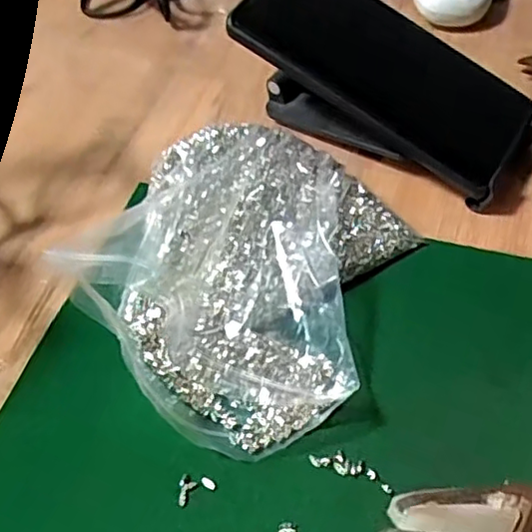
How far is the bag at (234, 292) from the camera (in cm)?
32.3
